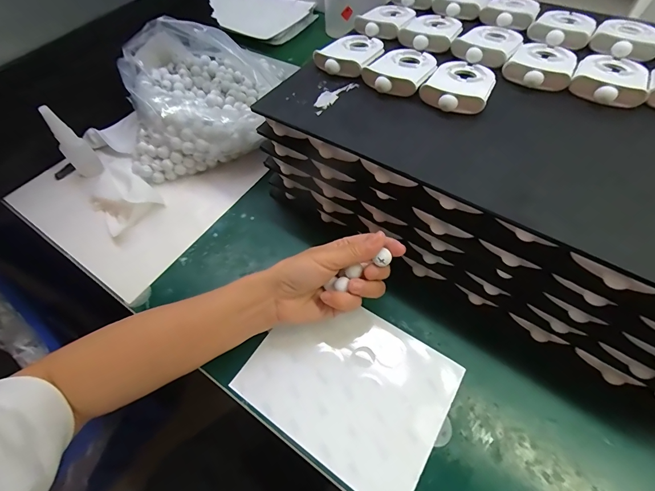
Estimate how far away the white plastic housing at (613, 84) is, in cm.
32.9
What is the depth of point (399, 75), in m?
0.350
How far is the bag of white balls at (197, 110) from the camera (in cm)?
50.4
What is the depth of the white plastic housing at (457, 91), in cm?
33.8
